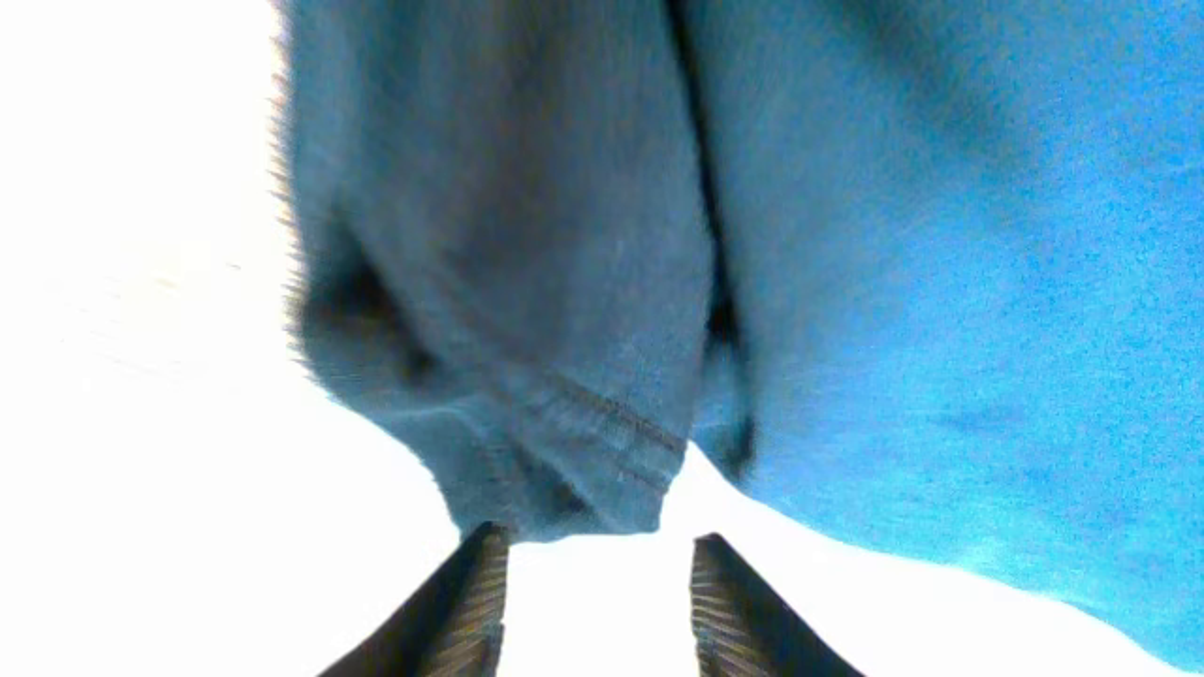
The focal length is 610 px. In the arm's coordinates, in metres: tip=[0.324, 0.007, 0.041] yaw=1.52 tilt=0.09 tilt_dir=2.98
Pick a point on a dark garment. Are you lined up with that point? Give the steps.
Dark garment: pixel (792, 232)
Spot straight below the gripper: (598, 414)
Offset right in the image: about 0.034 m
Offset up in the image: about 0.046 m
Image right, in the arm's axes = (cos(yaw), sin(yaw)) = (cos(1.52), sin(1.52)) = (0.051, 0.999)
Image up, in the arm's axes = (-sin(yaw), cos(yaw)) = (-0.999, 0.051)
Move = offset right * image right + offset up * image up = 0.034 * (0.051, 0.999) + 0.046 * (-0.999, 0.051) = (-0.044, 0.036) m
New position = tip + move = (0.324, 0.007) + (-0.044, 0.036) = (0.280, 0.043) m
Distance to move = sqrt((-0.044)^2 + 0.036^2) = 0.057 m
Lined up (within 0.02 m)? 0.057 >= 0.02, so no
